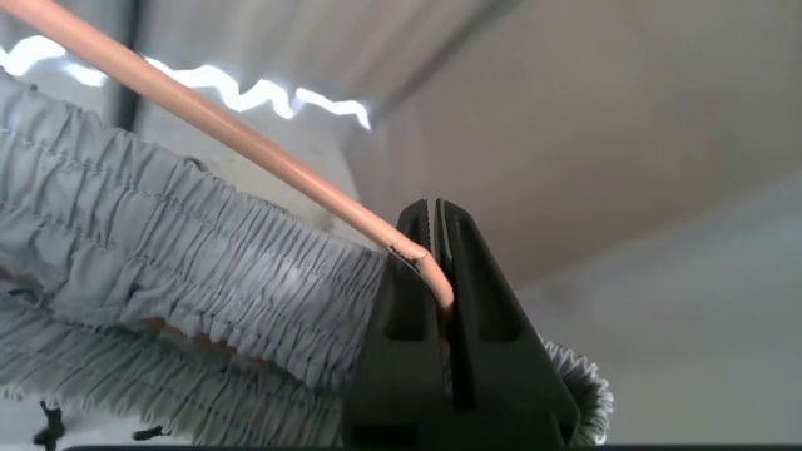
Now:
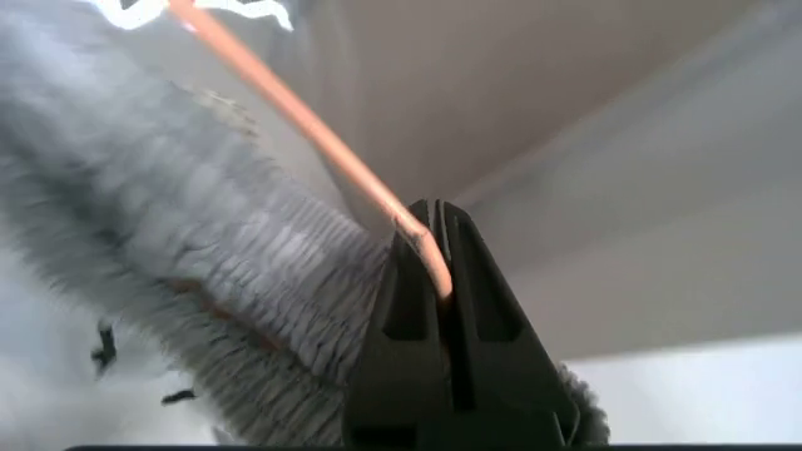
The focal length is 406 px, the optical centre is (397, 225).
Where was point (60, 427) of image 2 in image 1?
out of view
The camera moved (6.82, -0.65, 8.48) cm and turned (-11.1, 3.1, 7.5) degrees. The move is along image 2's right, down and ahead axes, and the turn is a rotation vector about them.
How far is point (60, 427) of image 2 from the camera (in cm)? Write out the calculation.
In image 1: out of view, so can't triangulate
Depth ~ 85.5 cm
